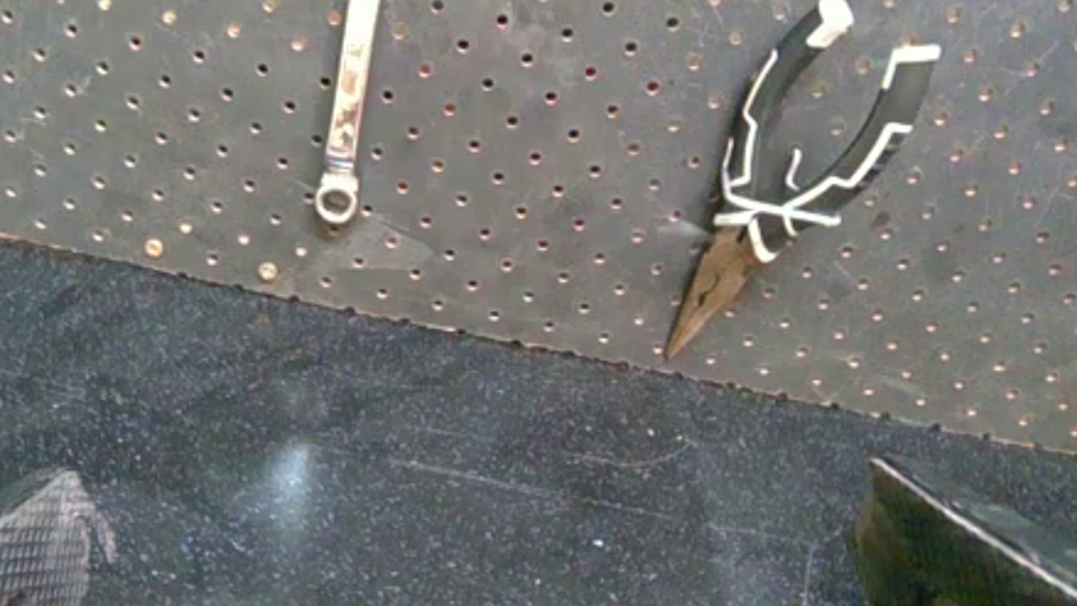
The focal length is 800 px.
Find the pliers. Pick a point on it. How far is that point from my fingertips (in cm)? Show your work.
Where the fingertips would meet: at (453, 515), depth: about 9.6 cm
Pliers: at (771, 204), depth: about 31.2 cm
Forward = object depth - fingertip depth = 31.2 - 9.6 = 21.6 cm
Right of the fingertips: about 12.6 cm
Down from the fingertips: about -4.2 cm
Total distance = sqrt(forward^2 + right^2 + down^2) = sqrt(21.6^2 + 12.6^2 + (-4.2)^2) = 25.4 cm
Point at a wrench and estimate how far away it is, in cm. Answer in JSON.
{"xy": [347, 136], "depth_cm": 32.9}
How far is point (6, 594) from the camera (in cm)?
8.5
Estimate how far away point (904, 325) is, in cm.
36.1
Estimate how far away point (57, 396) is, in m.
0.294
